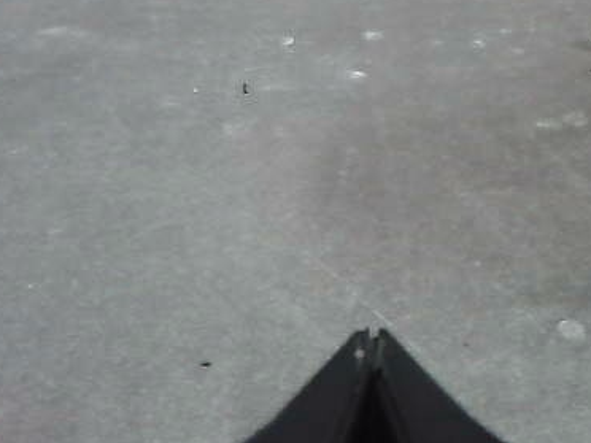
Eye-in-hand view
Depth comparison of the spot at pixel (397, 243) and the spot at pixel (194, 183): the farther is the spot at pixel (194, 183).
In terms of distance to the camera, between the spot at pixel (185, 334) and the spot at pixel (301, 26) the larger belongs to the spot at pixel (301, 26).
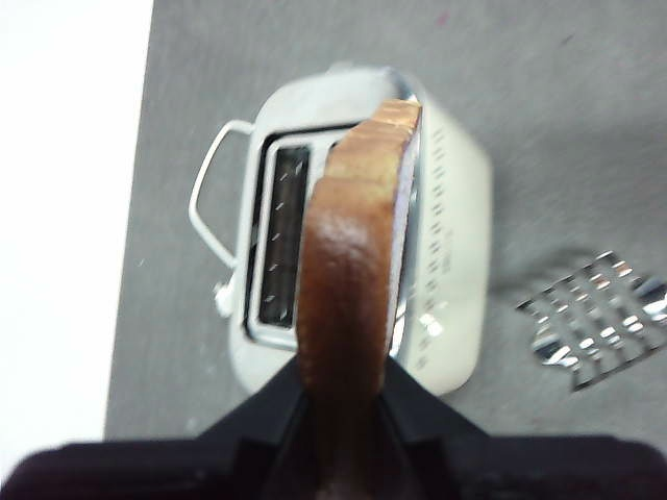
Depth comparison of the spot at pixel (624, 82) and the spot at pixel (237, 23): the farther is the spot at pixel (237, 23).
In terms of distance to the camera, between the spot at pixel (435, 84) and the spot at pixel (202, 74) the larger belongs to the spot at pixel (202, 74).
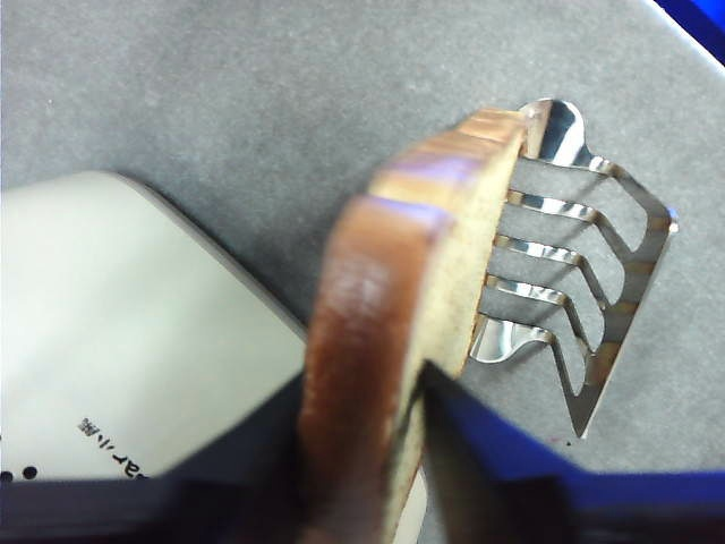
Depth comparison of the spot at pixel (227, 434) and the spot at pixel (382, 226): the farther is the spot at pixel (227, 434).
In terms of distance to the camera, between the spot at pixel (659, 375) and the spot at pixel (90, 366) the larger belongs to the spot at pixel (659, 375).
